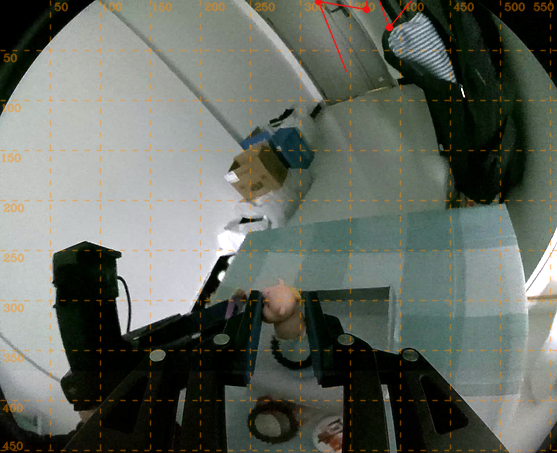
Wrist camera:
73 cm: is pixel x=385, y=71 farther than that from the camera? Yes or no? yes
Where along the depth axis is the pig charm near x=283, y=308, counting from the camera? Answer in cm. 10.5 cm
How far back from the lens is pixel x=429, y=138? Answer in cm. 86.2 cm
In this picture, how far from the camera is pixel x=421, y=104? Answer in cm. 108.7 cm
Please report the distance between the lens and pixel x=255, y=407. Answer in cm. 16.4 cm
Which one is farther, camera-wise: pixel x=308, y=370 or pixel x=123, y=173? pixel x=123, y=173
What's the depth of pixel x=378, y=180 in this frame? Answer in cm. 91.4 cm
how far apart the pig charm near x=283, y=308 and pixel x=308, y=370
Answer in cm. 12.5 cm
